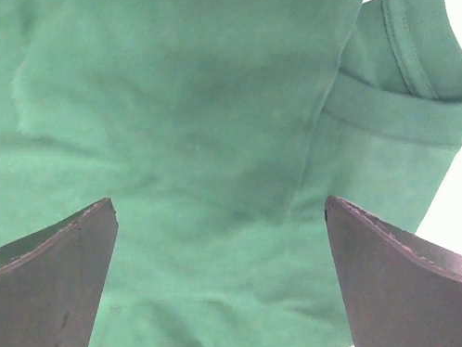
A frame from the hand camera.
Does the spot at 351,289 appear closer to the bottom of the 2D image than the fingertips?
yes
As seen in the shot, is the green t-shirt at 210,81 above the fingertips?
yes
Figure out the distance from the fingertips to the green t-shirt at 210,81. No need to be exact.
approx. 0.10m
